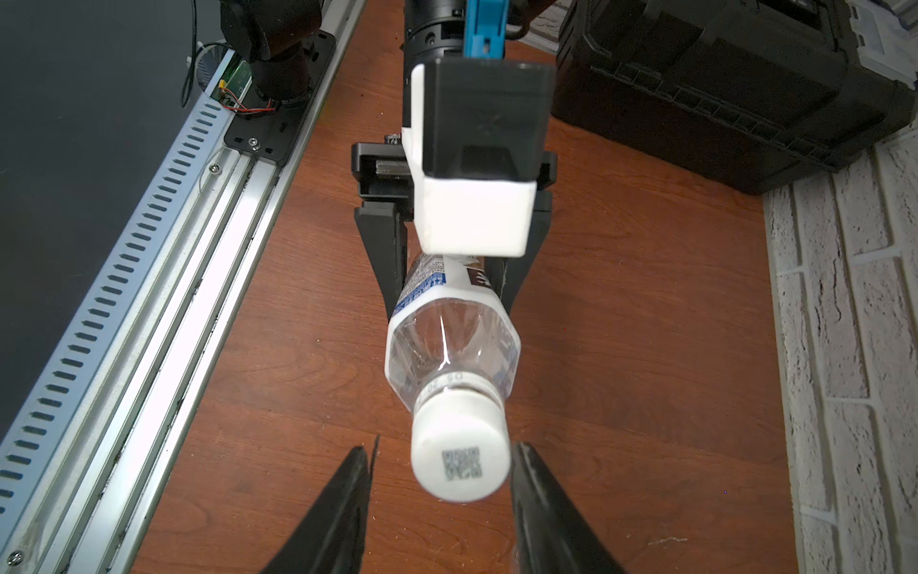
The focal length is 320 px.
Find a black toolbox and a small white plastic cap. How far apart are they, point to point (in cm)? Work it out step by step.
Black toolbox: pixel (737, 88), depth ≈ 38.7 cm
Small white plastic cap: pixel (460, 439), depth ≈ 8.3 cm
Offset in the image plane ≈ 43.5 cm
Depth offset = 38.7 - 8.3 = 30.4 cm
Total distance = sqrt(offset in the image plane^2 + depth offset^2) = sqrt(43.5^2 + 30.4^2) = 53.1 cm
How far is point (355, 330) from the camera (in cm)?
35.4
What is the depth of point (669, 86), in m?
0.401
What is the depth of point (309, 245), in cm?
36.7
